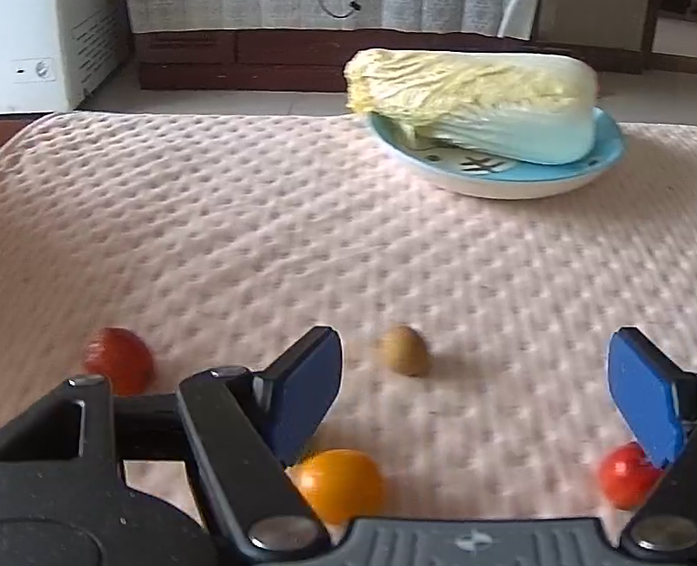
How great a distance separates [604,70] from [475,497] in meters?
2.16

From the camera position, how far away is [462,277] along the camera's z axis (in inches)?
14.85

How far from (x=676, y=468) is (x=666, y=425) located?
1.45 inches

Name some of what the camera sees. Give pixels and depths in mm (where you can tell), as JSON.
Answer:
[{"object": "napa cabbage", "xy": [478, 98], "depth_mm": 445}, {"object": "kiwi", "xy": [406, 350], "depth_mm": 306}, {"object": "blue plate", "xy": [520, 178]}]

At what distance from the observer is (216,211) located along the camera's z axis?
43.5 centimetres

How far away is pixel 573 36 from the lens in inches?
79.11

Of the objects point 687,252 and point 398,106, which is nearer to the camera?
point 687,252

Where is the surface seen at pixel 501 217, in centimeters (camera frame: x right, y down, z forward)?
(10.3, -4.4, 42.6)

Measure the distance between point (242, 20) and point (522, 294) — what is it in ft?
5.15

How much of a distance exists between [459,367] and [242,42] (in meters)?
1.62

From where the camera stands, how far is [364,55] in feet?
1.58

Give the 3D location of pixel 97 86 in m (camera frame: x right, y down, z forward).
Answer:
(-0.810, -0.579, 1.862)

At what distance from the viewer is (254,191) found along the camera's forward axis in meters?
0.46

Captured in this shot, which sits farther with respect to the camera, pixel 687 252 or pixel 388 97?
pixel 388 97

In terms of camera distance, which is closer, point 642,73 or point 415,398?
point 415,398

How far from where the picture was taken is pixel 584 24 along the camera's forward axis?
1977mm

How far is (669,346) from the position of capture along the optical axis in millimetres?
319

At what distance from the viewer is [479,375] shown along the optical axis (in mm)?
312
